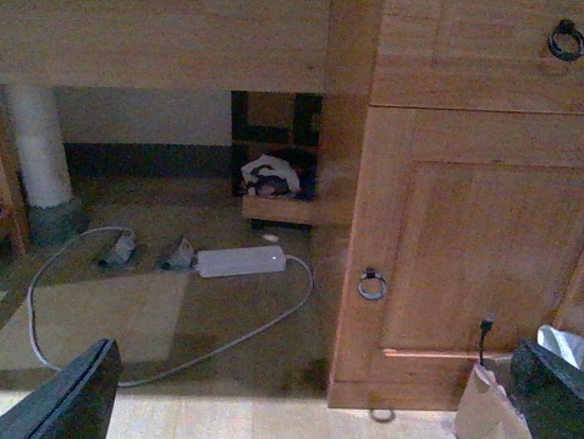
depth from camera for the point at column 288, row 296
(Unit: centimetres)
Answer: 107.1 cm
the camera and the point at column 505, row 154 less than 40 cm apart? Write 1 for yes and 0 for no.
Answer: 0
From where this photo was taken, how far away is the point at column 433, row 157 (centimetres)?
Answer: 61.6 cm
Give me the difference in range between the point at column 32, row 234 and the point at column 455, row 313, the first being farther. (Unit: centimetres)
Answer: 49.2 cm
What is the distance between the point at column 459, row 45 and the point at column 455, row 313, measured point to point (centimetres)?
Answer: 38.3 cm
